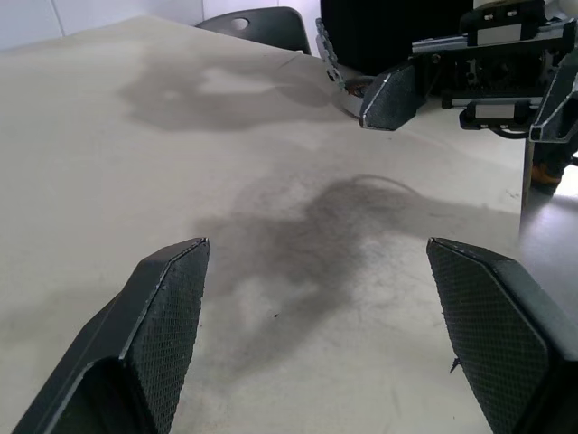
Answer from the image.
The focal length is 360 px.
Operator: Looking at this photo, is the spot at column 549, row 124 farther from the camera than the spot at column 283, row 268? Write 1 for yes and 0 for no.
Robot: 0
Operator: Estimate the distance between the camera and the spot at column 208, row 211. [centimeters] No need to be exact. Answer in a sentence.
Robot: Seen from the camera, the spot at column 208, row 211 lies at a depth of 30 cm.
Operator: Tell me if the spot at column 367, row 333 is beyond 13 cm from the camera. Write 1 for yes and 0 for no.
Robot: 1
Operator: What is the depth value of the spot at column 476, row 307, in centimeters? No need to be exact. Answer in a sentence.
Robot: Relative to the camera, the spot at column 476, row 307 sits at a depth of 8 cm.
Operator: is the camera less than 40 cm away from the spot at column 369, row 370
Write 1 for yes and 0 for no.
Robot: 1
